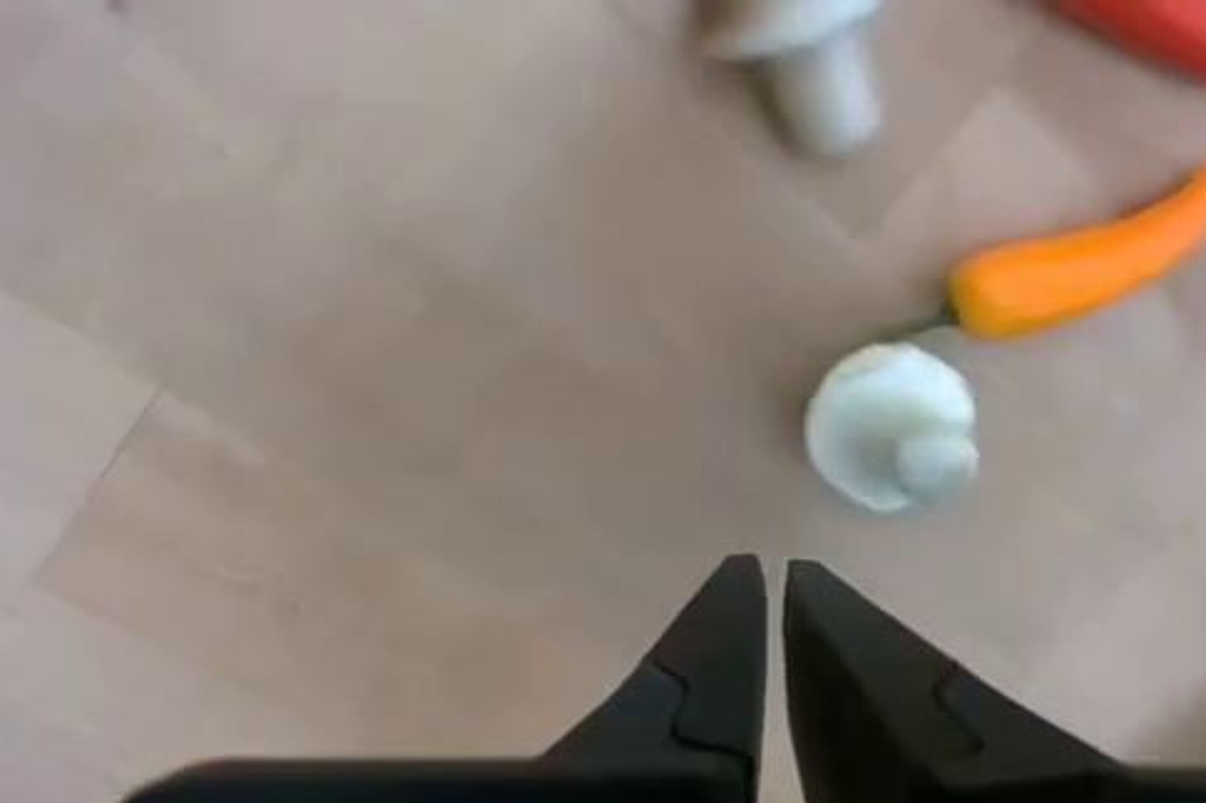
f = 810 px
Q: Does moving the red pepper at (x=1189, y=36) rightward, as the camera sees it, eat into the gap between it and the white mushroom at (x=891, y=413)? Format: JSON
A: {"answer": "no"}
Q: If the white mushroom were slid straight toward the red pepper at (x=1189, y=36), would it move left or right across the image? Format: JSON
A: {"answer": "right"}
